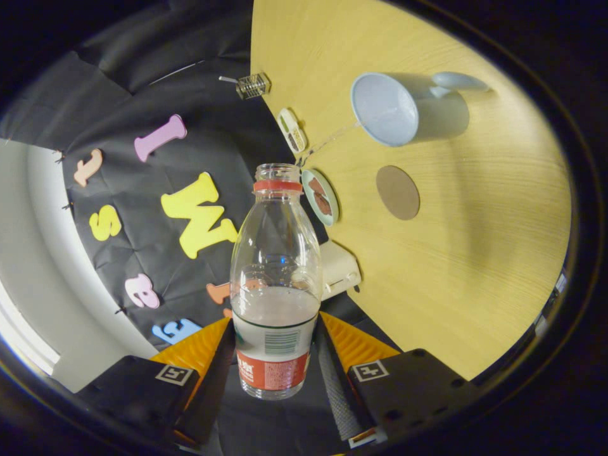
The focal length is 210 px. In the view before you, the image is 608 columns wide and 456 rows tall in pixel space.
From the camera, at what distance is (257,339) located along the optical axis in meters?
0.102

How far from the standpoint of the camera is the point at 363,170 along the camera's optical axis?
396mm

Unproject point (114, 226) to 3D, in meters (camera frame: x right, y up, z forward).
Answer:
(-1.014, 0.024, 0.776)

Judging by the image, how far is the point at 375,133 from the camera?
17.2 centimetres

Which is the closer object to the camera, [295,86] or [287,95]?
[295,86]

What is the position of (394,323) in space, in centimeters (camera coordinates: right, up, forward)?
(28.9, -32.4, 52.5)

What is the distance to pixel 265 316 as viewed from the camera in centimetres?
10.1

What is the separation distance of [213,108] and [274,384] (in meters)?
1.063

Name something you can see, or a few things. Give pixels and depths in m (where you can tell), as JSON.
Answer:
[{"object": "round brown coaster", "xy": [397, 192], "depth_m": 0.330}, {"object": "light blue cup", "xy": [399, 108], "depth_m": 0.123}, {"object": "small round dish", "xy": [320, 196], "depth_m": 0.650}, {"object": "table", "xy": [468, 278]}, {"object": "bottle", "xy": [275, 285], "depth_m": 0.104}]

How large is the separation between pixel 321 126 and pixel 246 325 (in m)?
0.500

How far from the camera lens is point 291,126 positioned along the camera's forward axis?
557 mm

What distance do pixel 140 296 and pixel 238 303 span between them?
4.048 ft

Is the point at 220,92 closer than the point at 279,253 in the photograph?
No

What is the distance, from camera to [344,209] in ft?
1.880

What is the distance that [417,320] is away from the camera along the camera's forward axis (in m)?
0.403

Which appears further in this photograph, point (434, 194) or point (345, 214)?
point (345, 214)

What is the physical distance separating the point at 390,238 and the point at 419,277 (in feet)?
0.369

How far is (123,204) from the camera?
762 mm
